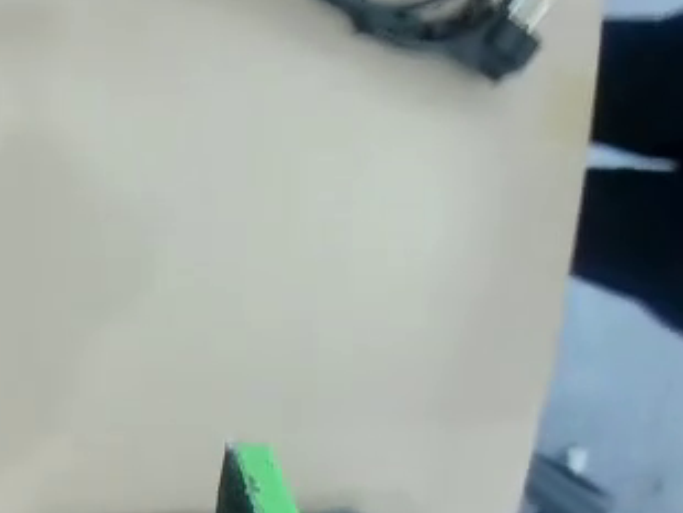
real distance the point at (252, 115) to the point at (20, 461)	7.4 in.
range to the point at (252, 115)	14.0 in.
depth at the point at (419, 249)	16.6 in.
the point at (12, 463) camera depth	12.8 in.
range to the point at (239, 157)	14.0 in.
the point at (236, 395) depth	14.9 in.
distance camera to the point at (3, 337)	12.3 in.
